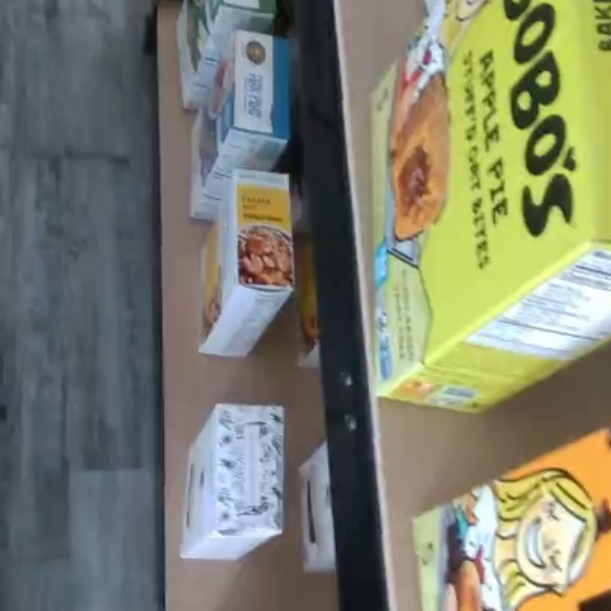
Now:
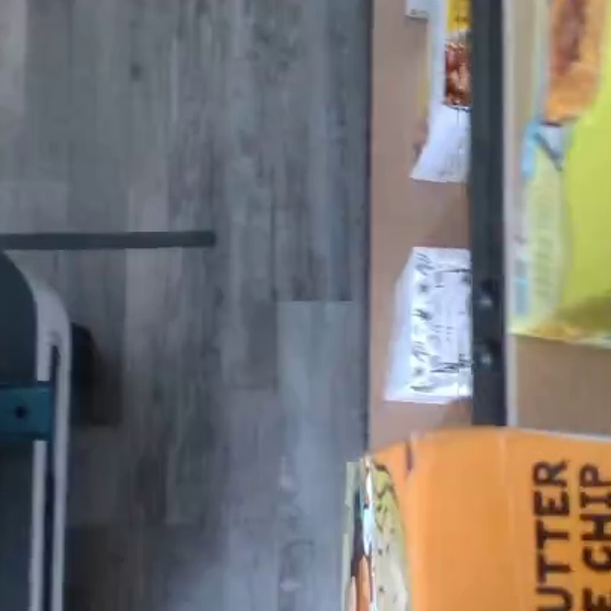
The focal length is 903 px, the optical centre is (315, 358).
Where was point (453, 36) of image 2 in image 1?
[244, 229]
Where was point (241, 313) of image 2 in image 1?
[31, 485]
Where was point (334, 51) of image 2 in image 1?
[122, 245]
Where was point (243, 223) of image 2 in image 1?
[33, 397]
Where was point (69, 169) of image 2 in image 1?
out of view
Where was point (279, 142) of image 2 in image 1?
[69, 322]
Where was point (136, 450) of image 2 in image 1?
out of view
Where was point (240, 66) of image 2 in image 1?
[31, 254]
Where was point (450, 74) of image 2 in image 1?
[242, 259]
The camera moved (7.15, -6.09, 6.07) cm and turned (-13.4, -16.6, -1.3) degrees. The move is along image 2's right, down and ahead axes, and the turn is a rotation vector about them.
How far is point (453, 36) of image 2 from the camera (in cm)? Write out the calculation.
In image 1: (244, 229)
Lens distortion: small
Corrected for the turn = (244, 229) rotated by (13.4, 16.6, 1.3) degrees = (520, -4)
Parallax in x = 520 − 453 = 67 px
Pixels from centre = 520 − 315 = 205 px
Depth = (focal length × move right − pixels from centre × move ahead) ÷ parallax = (903 × 7.15 − 205 × 6.07) ÷ 67 = (6456.45 − 1244.35) ÷ 67 = 5212.1 ÷ 67 = 77.8 cm
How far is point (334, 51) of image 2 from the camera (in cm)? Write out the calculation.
In image 1: (122, 245)
Lens distortion: small
Corrected for the turn = (122, 245) rotated by (13.4, 16.6, 1.3) degrees = (390, 21)
Parallax in x = 390 − 334 = 56 px
Pixels from centre = 390 − 315 = 75 px
Depth = (focal length × move right − pixels from centre × move ahead) ÷ parallax = (903 × 7.15 − 75 × 6.07) ÷ 56 = (6456.45 − 455.25) ÷ 56 = 6001.2 ÷ 56 = 107.2 cm
